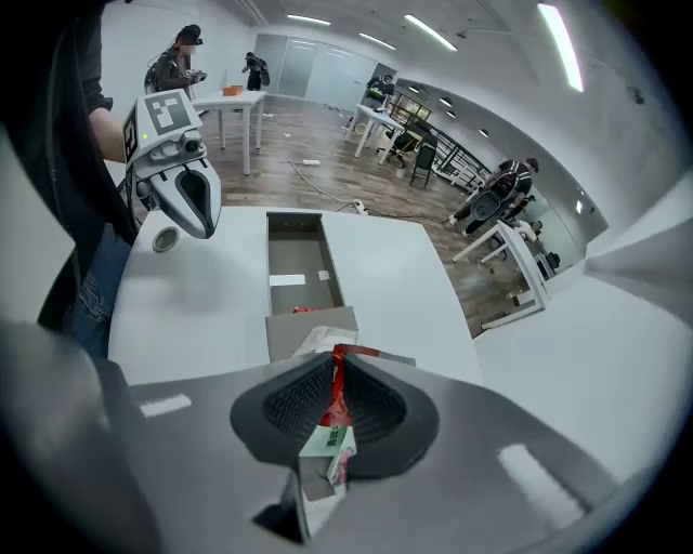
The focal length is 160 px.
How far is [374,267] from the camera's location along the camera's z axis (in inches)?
14.51

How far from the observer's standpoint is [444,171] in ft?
12.166

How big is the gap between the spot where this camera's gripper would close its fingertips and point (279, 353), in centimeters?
10.0

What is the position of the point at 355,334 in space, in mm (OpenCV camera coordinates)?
(19, 81, 203)

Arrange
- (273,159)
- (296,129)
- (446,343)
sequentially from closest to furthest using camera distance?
1. (446,343)
2. (273,159)
3. (296,129)

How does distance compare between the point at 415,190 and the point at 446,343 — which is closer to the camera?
the point at 446,343

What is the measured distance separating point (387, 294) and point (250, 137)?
9.931 ft

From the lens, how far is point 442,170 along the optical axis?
145.22 inches

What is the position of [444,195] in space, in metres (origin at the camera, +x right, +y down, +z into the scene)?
(2.270, -1.686, 3.058)

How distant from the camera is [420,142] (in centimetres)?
217.0

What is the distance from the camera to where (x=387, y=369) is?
2.96 inches

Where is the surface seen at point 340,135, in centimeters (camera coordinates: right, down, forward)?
(-0.6, -286.7, 286.6)

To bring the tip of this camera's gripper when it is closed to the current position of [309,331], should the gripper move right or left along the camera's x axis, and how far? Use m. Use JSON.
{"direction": "left", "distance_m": 0.032}

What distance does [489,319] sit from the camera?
65.14 inches

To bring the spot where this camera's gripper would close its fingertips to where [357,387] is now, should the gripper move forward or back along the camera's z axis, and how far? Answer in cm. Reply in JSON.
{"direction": "back", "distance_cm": 2.6}

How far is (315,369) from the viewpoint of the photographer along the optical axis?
0.081 m

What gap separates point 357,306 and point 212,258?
289 millimetres

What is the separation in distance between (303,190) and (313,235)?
1529 mm

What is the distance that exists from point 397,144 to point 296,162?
2132 mm

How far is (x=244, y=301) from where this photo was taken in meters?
0.245

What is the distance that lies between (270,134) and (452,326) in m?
3.308

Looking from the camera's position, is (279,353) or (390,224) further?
(390,224)

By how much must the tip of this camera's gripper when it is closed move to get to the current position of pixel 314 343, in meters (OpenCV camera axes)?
(-0.024, 0.030, 0.073)

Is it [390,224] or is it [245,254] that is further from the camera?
[390,224]

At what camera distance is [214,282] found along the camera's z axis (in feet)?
0.789

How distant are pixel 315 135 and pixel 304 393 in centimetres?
358.1

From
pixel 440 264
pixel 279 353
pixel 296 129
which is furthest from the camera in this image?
pixel 296 129
